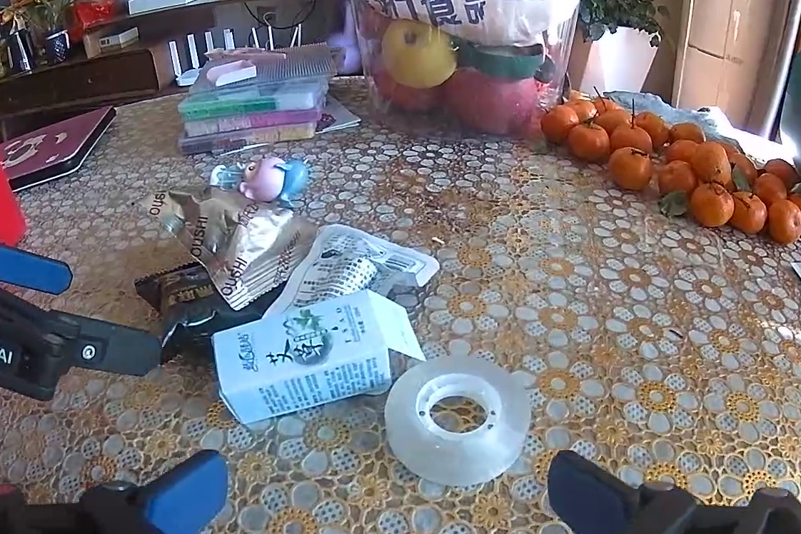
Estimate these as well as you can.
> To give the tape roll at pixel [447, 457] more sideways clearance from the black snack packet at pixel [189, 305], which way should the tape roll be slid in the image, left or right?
right
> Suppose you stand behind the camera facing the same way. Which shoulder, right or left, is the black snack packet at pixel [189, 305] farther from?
right
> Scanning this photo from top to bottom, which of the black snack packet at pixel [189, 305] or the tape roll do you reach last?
the tape roll
